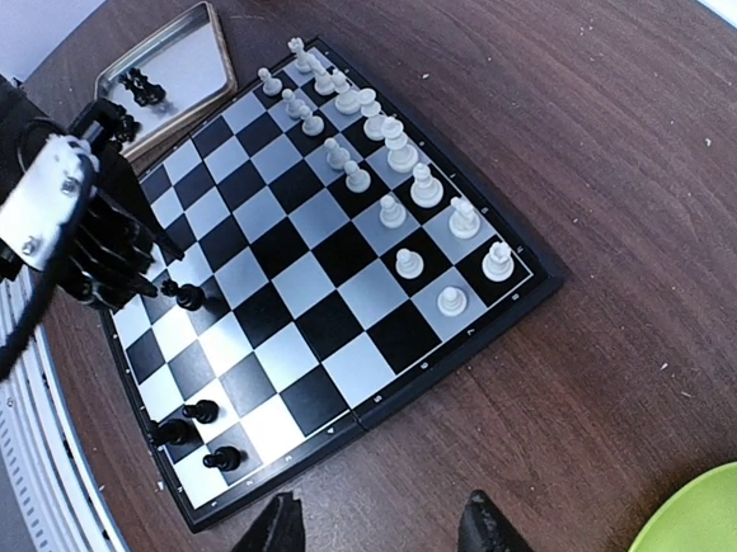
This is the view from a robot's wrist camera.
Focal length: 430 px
the board at 328,310 to point 380,194 dist: 0.08m.
sensor-to-board at 328,310 distance: 0.25m.
deeper of point 492,435 and point 235,185: Point 235,185.
more distant of point 181,80 / point 380,194: Point 181,80.
estimated depth of point 539,50: 0.29m.
point 576,423 z-depth: 0.22m.
point 619,419 distance from lens: 0.21m.
